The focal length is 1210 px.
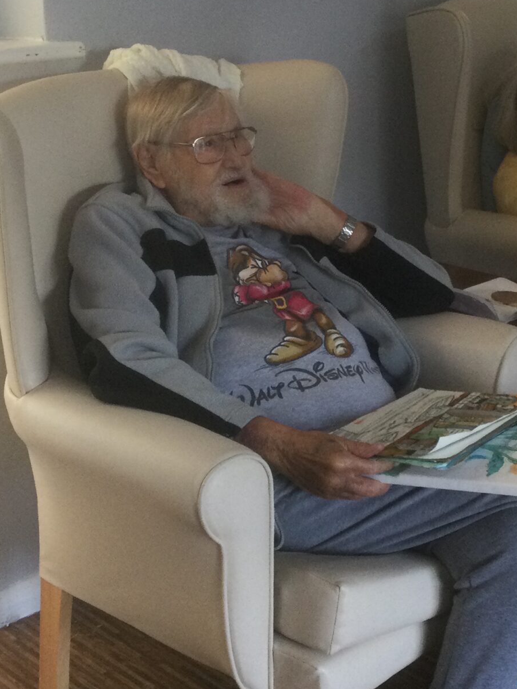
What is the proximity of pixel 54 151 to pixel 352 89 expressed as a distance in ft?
3.23

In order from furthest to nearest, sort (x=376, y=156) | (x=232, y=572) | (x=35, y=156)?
(x=376, y=156) → (x=35, y=156) → (x=232, y=572)

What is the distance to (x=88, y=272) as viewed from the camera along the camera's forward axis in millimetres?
1692

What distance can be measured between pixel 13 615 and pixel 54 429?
672 millimetres

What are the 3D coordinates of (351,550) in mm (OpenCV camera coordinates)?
(125, 276, 1640)

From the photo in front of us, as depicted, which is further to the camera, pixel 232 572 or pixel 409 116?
pixel 409 116

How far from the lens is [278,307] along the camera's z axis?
1.86m

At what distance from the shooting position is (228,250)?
6.20 ft

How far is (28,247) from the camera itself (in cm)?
175

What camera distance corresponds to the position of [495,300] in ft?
6.89

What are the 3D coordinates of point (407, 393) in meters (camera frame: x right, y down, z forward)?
(0.23, 0.08, 1.84)

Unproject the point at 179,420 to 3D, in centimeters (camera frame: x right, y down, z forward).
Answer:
(-10, 10, 155)

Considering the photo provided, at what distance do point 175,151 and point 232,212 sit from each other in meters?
0.13

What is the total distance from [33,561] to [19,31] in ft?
3.04

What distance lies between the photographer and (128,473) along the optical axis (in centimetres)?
154

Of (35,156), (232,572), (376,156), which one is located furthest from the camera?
(376,156)

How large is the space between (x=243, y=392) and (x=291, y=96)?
0.60 metres

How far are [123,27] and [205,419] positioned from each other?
86cm

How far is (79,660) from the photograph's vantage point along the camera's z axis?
2095mm

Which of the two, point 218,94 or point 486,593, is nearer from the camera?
point 486,593

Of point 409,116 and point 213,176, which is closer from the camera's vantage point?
point 213,176

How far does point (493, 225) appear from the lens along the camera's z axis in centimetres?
243

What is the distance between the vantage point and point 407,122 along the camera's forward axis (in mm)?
2737
